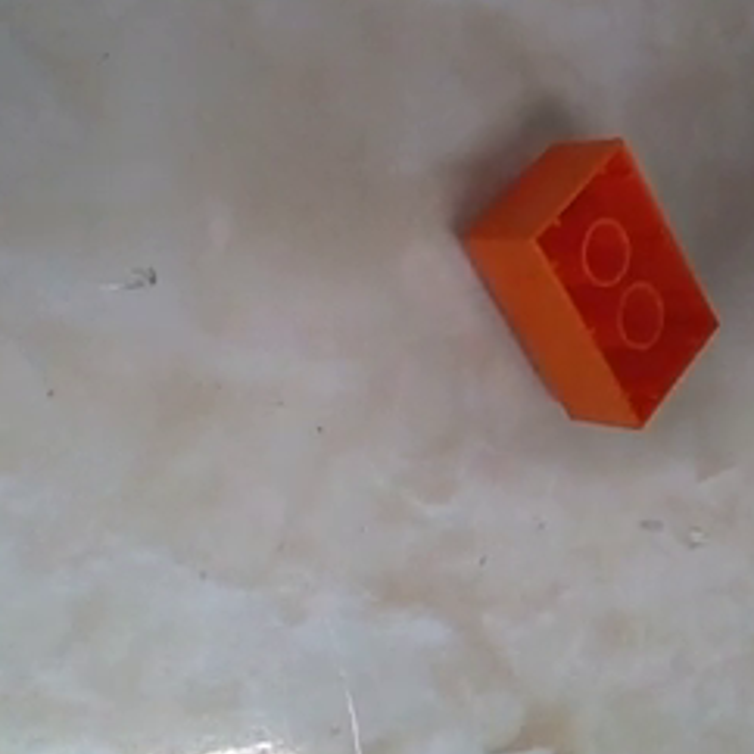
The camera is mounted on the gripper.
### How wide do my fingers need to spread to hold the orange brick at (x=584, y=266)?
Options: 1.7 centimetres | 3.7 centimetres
3.7 centimetres

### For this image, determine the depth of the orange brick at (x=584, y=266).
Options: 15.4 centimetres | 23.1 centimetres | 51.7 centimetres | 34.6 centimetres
23.1 centimetres

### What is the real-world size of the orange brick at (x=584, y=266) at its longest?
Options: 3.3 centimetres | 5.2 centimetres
5.2 centimetres

